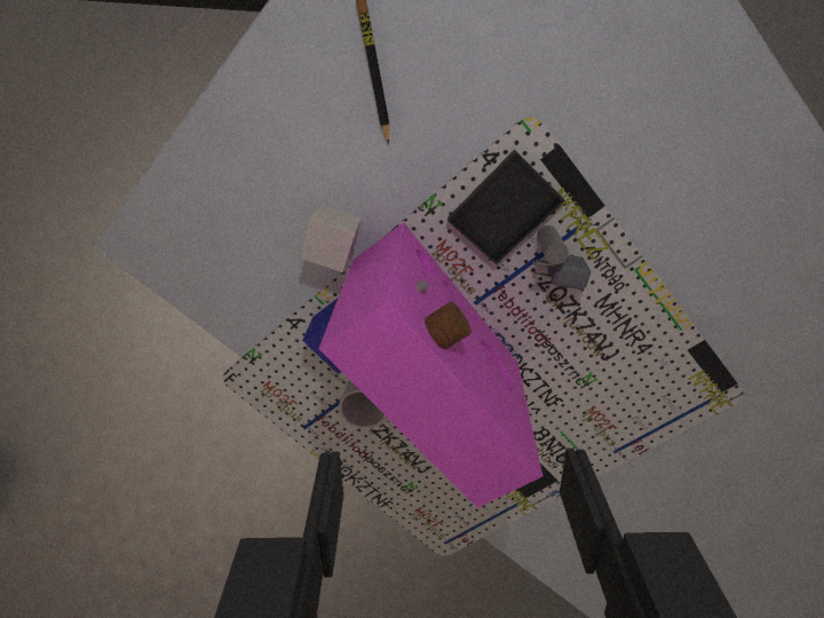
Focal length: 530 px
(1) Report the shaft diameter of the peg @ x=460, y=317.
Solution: 1.2 inches.
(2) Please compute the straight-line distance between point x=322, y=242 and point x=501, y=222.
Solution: 6.7 inches.
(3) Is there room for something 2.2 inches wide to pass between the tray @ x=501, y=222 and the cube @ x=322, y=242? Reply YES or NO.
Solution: YES.
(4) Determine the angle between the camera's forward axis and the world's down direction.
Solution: 29 deg.
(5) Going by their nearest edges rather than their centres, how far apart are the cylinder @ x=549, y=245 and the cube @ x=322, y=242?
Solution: 6.7 inches.
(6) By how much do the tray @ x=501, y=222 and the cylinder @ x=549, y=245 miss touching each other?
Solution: 0.3 inches.
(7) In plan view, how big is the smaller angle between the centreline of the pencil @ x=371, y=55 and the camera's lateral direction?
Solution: 80 deg.
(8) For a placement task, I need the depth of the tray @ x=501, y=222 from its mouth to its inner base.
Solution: 0.3 inches.
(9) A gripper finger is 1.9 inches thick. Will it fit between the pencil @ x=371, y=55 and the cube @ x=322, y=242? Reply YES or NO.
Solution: YES.
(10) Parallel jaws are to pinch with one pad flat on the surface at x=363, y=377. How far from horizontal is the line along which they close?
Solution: 90 deg.
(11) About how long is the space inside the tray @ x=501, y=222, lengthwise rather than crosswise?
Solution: 3.2 inches.
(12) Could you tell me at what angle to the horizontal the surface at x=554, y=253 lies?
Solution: 1 deg.
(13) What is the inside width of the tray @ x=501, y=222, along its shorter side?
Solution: 2.4 inches.
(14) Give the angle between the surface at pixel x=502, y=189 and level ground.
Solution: 0 deg.
